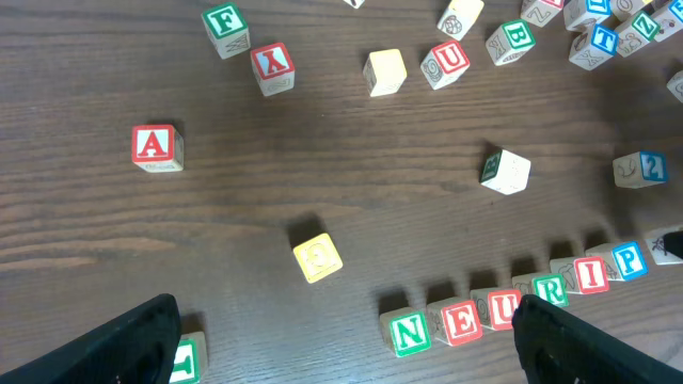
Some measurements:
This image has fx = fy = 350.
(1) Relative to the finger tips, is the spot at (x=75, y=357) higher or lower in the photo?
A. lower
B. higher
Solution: A
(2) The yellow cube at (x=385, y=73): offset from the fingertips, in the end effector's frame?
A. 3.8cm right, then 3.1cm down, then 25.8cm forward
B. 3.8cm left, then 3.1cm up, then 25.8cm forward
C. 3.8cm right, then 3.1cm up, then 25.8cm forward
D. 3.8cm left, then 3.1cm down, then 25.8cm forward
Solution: C
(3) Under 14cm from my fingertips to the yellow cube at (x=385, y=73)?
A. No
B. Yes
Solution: A
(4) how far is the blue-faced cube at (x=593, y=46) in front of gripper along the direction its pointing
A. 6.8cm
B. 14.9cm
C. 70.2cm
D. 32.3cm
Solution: D
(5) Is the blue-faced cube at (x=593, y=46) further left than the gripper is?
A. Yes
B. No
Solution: B
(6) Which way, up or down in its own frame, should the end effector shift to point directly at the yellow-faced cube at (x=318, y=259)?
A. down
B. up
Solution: A
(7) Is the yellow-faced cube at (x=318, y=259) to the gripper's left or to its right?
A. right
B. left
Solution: B
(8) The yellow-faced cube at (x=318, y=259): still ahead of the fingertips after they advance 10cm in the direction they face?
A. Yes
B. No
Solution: A
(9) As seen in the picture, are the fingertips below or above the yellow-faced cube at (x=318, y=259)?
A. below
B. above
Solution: A
